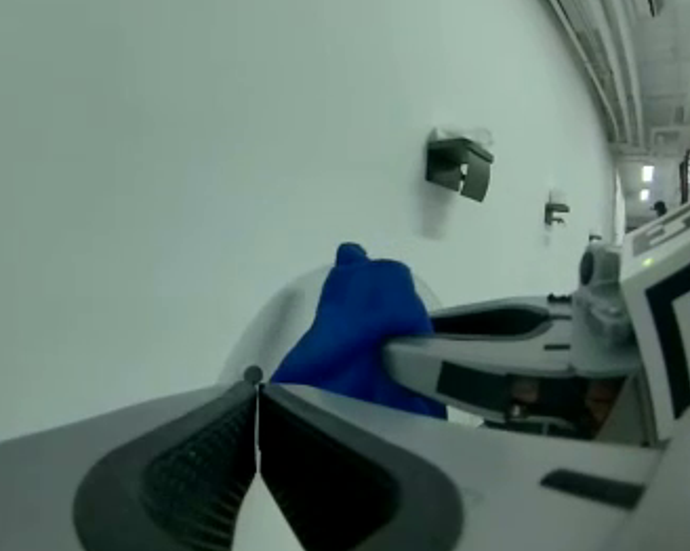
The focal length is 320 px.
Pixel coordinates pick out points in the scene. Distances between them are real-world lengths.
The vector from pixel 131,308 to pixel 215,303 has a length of 13 cm.
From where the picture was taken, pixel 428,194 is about 82 cm away.
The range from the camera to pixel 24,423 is 30 cm.
